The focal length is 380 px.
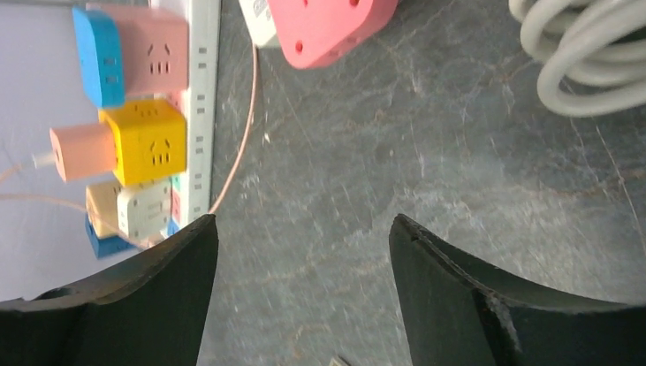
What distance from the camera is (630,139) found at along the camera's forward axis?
13.9 centimetres

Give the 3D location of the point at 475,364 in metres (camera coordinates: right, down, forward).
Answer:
(0.029, 0.035, 0.075)

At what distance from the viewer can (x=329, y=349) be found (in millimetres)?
308

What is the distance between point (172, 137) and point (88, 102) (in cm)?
53.3

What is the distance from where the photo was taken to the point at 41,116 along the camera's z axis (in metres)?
0.686

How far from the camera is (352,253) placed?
0.858 ft

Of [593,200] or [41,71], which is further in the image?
[41,71]

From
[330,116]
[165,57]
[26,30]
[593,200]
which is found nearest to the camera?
[593,200]

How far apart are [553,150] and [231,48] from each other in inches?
9.93

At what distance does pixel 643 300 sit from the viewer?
0.148 meters

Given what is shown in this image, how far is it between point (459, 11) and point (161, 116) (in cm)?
26.4

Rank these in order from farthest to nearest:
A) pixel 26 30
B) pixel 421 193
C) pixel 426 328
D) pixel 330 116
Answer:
1. pixel 26 30
2. pixel 330 116
3. pixel 421 193
4. pixel 426 328

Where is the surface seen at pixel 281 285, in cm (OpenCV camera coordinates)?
(-3.8, 9.1, 34.2)

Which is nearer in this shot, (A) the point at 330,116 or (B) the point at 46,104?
(A) the point at 330,116

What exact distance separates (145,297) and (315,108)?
19.3 centimetres

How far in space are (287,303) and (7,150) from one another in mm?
637

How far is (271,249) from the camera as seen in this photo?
0.340 metres

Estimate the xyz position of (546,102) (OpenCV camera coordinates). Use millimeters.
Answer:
(78, -28, 135)

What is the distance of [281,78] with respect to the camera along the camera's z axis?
0.276 m

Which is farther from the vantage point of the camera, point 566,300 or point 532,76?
point 532,76

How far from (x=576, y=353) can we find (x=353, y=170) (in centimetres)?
19.4

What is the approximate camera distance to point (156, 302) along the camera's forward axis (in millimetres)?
88

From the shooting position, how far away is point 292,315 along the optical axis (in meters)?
0.339
